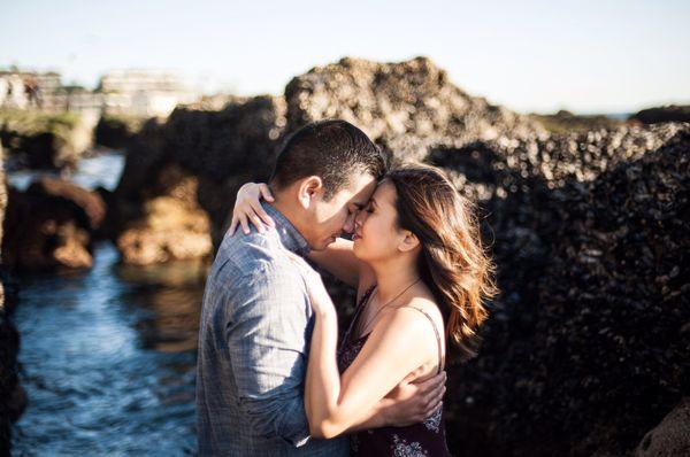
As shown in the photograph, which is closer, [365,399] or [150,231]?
[365,399]

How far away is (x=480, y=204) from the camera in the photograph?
4.94 m

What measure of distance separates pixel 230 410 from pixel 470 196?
9.43 ft

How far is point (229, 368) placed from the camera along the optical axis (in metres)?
2.64

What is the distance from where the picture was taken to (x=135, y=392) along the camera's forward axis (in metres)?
7.42

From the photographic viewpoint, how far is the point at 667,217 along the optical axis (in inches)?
155

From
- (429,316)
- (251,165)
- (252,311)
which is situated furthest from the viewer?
(251,165)

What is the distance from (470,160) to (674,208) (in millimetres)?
1769

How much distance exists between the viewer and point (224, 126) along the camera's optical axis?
9992 mm

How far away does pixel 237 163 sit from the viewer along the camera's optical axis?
29.7 feet

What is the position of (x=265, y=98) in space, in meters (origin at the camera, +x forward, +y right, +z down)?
(8.41, -1.09, -1.78)

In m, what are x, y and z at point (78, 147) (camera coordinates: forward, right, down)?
(43.03, -18.56, -5.65)

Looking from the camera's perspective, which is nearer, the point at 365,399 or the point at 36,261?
the point at 365,399

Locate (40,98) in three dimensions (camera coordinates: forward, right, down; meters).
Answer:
(7.75, -3.82, -1.64)

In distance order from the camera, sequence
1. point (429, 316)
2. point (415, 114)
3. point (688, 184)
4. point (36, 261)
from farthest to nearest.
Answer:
point (36, 261) > point (415, 114) > point (688, 184) > point (429, 316)

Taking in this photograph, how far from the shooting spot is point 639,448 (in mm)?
3434

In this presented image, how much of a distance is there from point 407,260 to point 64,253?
12.4 meters

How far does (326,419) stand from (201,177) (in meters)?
8.73

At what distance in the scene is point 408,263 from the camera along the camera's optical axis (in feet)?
10.0

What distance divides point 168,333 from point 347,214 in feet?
23.2

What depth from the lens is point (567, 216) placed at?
4535 millimetres

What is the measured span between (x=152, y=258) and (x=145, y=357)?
6122mm

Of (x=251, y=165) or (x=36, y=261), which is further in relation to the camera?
(x=36, y=261)
